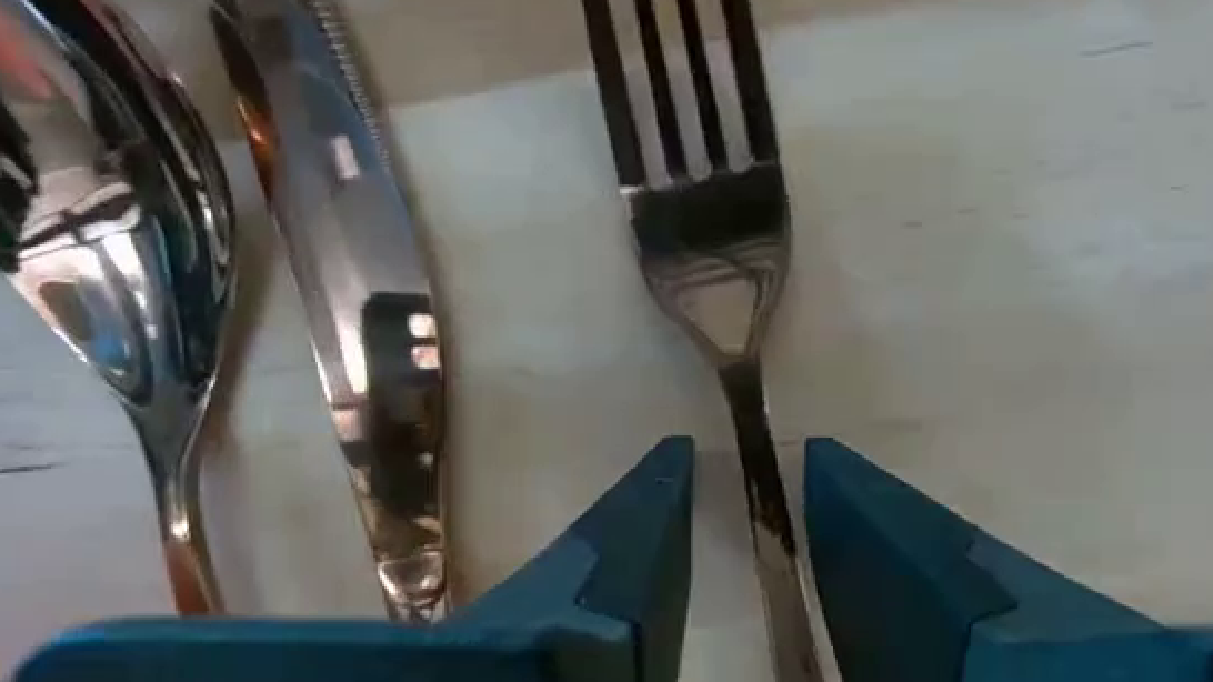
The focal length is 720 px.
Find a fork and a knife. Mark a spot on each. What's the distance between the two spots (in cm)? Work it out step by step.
Fork: pixel (685, 181), depth ≈ 9.9 cm
Knife: pixel (354, 316), depth ≈ 10.6 cm
Offset across the image ≈ 5.2 cm
Depth offset = 10.6 - 9.9 = 0.7 cm
Straight-line distance = √(offset across the image² + depth offset²) = √(5.2² + 0.7²) = 5.2 cm
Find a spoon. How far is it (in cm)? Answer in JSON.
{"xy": [96, 225], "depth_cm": 9.9}
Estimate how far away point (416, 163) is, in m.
0.102
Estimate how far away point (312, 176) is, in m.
0.102
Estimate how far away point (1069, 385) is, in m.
0.106
